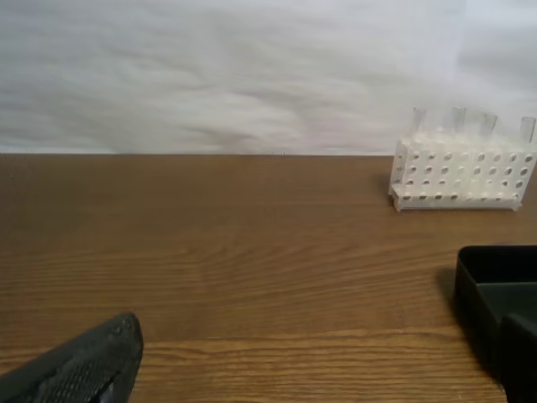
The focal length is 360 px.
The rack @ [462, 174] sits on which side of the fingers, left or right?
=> right
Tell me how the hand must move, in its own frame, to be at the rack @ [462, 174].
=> 0.177 m to the right, 0.098 m down, 0.366 m forward
